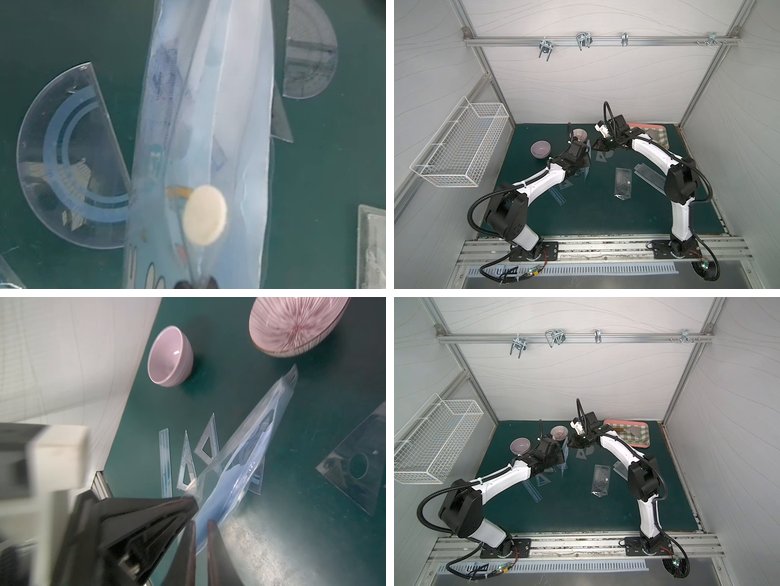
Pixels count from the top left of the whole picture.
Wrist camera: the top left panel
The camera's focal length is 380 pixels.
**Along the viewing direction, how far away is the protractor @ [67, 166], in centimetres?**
Roughly 21.7 cm

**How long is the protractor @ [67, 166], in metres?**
Roughly 0.093 m

